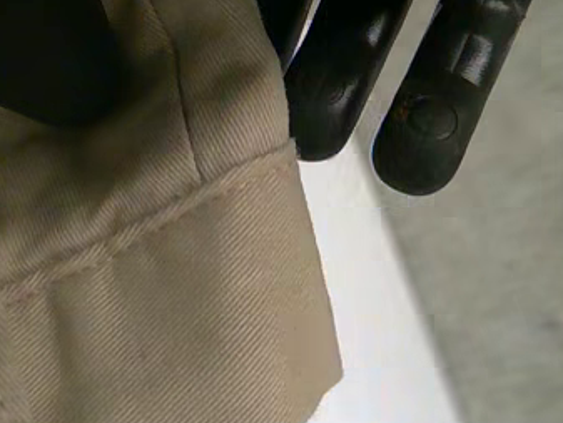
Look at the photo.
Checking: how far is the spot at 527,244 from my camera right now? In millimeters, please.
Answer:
604 millimeters.
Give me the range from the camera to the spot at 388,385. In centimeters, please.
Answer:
55.0 centimeters.
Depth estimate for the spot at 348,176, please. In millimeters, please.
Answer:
611 millimeters.
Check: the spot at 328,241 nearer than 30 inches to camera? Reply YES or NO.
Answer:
YES.
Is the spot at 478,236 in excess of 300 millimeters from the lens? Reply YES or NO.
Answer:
YES.
